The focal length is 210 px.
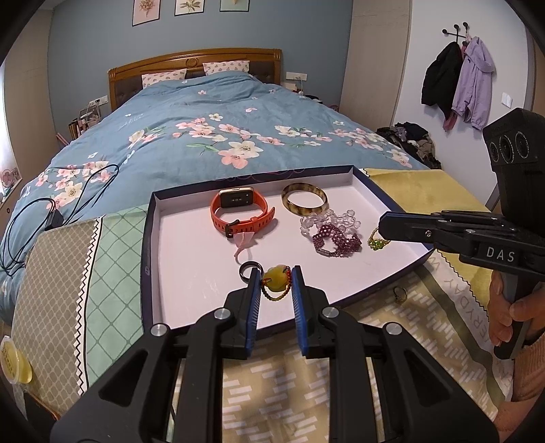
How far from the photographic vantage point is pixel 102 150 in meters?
0.630

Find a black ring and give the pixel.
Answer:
(248, 269)

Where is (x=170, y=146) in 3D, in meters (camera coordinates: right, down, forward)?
(-0.274, -0.191, 0.479)

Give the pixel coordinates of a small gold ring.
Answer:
(399, 294)

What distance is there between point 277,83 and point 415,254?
2.217 metres

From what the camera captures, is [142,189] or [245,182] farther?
[142,189]

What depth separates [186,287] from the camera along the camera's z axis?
0.173m

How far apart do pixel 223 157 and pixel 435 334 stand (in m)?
0.504

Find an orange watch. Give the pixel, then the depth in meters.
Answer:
(238, 211), 0.252 meters

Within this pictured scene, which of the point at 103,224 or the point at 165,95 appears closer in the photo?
the point at 103,224

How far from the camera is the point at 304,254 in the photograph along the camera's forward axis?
21.3 cm

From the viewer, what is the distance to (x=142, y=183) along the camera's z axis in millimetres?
379

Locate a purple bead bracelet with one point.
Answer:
(336, 241)

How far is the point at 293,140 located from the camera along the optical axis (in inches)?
26.69

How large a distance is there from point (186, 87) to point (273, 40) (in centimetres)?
107.7

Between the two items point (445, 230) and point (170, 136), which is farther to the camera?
point (170, 136)

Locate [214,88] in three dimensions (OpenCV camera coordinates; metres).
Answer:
(-0.477, -1.039, 1.384)

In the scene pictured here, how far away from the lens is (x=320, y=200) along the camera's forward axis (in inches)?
11.21

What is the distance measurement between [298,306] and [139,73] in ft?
7.542

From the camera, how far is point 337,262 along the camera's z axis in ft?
0.685

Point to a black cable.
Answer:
[51, 211]

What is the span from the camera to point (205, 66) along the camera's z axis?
149.5 cm

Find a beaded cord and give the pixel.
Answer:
[275, 274]
